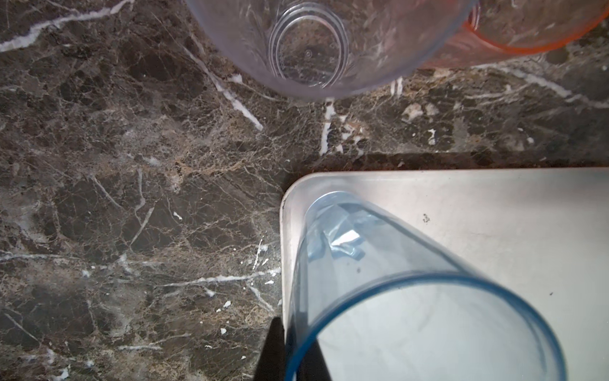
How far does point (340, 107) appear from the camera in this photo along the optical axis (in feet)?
0.66

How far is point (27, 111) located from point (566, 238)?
481 mm

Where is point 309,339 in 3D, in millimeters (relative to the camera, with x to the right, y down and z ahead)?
(1, 44, 78)

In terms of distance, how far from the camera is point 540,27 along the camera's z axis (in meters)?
0.19

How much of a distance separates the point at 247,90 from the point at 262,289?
173mm

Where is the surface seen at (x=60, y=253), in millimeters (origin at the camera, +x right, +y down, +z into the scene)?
(-241, 58, 224)

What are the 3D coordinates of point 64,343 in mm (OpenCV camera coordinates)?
(-261, 155, 248)

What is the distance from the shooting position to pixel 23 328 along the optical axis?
242mm

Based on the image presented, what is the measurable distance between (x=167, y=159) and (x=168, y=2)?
11.4 cm

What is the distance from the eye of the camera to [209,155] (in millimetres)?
207

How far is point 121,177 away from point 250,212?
12.0 cm

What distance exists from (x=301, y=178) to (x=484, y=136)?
0.15m

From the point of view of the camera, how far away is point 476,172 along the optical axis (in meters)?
0.20

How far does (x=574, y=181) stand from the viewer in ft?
0.71

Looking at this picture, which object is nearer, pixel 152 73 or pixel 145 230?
pixel 152 73

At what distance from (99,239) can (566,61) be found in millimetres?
421

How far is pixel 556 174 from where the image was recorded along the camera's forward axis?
0.21 meters

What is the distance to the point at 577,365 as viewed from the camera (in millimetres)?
261

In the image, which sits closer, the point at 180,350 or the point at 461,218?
the point at 461,218

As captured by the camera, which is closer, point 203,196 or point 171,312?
point 203,196

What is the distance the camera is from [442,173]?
0.20 meters
